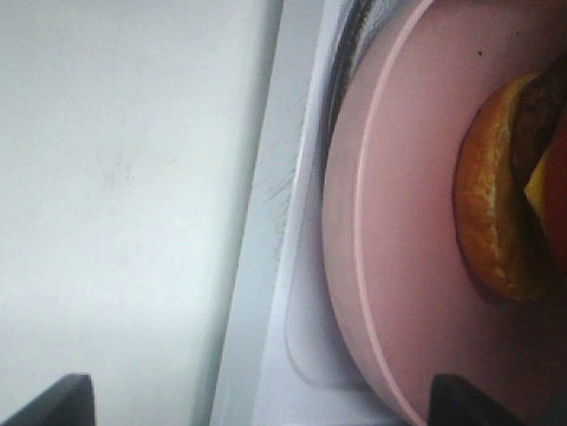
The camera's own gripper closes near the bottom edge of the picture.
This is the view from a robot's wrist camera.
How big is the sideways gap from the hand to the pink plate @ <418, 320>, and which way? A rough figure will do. 7 cm to the right
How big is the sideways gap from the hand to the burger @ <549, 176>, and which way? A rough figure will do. 11 cm to the right
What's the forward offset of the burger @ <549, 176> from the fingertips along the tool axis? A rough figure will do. 12 cm
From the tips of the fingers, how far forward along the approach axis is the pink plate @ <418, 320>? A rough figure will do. 13 cm
